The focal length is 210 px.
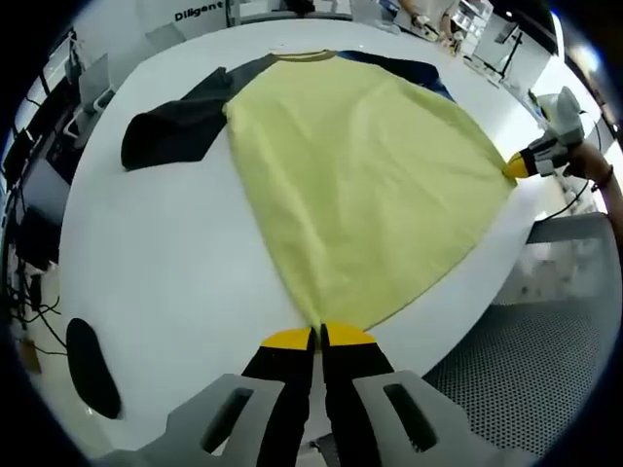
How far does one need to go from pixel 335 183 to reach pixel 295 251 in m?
0.066

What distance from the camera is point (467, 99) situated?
0.328 meters

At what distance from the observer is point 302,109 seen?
206mm

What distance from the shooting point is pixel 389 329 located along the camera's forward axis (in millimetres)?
128

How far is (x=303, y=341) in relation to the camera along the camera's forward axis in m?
0.092

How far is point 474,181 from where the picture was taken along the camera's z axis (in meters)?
0.192

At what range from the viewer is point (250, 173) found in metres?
0.166

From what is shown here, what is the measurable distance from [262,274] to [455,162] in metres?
0.244

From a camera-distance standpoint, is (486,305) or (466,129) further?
(466,129)

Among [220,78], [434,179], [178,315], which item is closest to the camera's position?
[178,315]

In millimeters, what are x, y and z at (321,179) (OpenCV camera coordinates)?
(5, -44, 166)

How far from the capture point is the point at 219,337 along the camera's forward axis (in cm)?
11.7

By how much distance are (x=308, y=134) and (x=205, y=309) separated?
17.8 cm

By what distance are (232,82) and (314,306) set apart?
1.048ft

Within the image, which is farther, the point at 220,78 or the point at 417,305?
the point at 220,78

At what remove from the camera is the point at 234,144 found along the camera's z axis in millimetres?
178

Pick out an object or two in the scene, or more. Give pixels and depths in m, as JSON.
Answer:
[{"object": "garment", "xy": [360, 185], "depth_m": 0.168}, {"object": "table", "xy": [165, 263], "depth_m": 0.132}]

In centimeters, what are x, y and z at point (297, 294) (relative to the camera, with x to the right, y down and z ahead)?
(-1.2, 4.0, 13.2)
